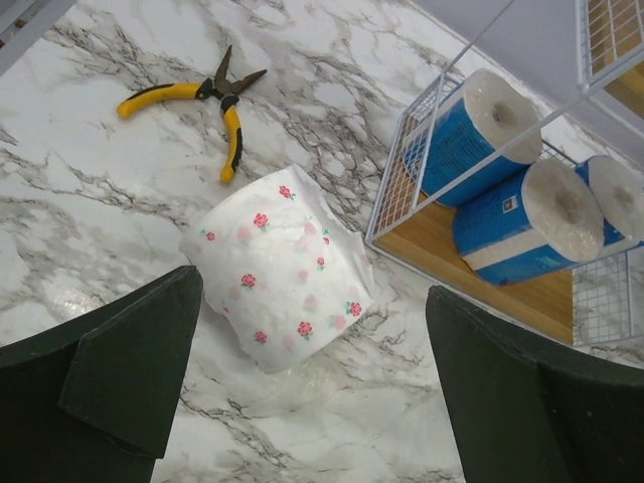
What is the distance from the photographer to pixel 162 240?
0.33m

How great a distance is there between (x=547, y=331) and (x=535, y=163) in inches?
8.19

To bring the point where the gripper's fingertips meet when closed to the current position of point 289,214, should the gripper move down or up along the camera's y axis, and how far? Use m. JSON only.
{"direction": "up", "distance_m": 0.040}

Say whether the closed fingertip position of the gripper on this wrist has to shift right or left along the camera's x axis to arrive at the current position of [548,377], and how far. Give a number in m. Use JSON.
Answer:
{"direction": "right", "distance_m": 0.045}

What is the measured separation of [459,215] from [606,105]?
0.24 meters

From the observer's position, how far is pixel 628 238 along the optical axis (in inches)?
16.37

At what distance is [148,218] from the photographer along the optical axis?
1.090 feet

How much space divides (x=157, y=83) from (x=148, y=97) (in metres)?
0.03

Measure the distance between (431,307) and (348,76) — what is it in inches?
16.48

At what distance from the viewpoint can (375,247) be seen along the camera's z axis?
41.2 centimetres

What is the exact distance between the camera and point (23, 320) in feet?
0.90

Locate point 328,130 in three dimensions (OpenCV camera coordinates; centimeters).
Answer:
(0.4, -13.1, 44.6)

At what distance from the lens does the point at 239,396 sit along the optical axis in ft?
1.04

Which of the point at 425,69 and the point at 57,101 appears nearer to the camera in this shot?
the point at 57,101

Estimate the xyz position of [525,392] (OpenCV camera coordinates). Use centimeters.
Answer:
(3.8, 2.8, 7.5)

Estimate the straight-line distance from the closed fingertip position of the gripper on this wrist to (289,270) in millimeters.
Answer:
109

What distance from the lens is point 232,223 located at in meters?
0.26

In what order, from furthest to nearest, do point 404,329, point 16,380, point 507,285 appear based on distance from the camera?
point 507,285
point 404,329
point 16,380

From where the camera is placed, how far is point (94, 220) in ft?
1.03

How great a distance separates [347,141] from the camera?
1.486ft

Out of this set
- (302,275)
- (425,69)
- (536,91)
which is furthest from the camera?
(536,91)

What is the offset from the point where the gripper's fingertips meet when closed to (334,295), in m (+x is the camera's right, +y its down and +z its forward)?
(0.013, 0.014, 0.113)

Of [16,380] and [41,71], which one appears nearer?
[16,380]

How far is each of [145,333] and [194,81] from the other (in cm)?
35.6

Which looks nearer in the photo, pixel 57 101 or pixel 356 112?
pixel 57 101

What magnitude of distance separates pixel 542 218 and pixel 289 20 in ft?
1.22

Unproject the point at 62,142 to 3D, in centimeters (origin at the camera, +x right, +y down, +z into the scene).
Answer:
(-21.8, -8.6, 32.4)
